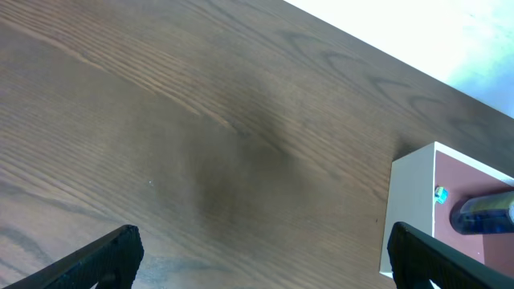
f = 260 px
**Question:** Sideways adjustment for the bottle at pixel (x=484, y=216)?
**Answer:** Right: 322 millimeters

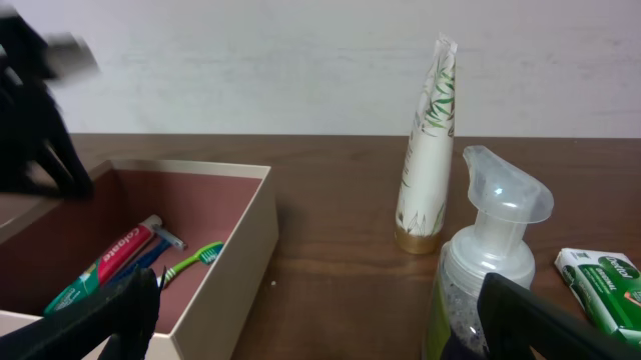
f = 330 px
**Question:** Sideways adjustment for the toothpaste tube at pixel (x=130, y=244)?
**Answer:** Left: 196 millimeters

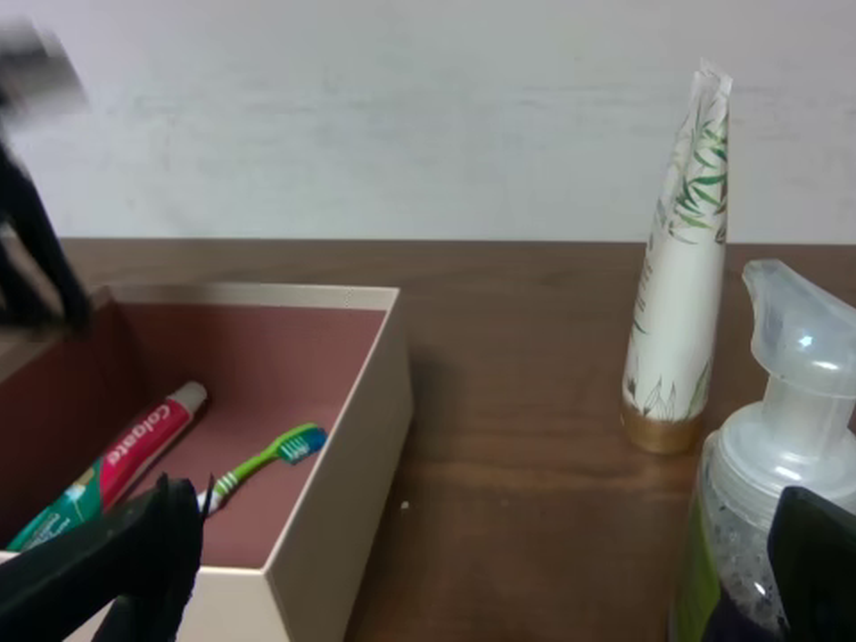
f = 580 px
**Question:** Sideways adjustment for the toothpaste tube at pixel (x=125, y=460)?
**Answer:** Left: 201 millimeters

